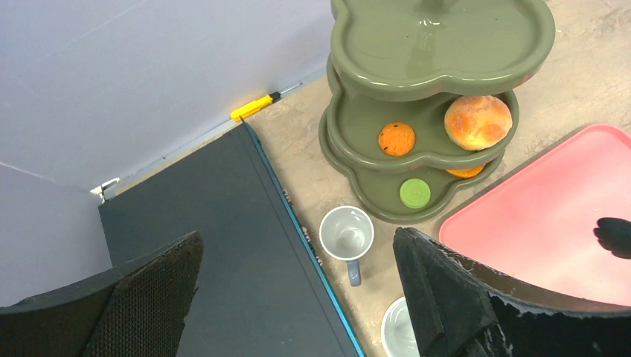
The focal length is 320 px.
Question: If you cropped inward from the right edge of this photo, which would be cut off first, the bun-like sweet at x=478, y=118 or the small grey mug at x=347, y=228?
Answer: The bun-like sweet.

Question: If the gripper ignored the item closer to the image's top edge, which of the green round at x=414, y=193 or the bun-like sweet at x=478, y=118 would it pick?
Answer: The green round.

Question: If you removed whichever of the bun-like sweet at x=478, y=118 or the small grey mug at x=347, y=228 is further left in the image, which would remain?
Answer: The bun-like sweet.

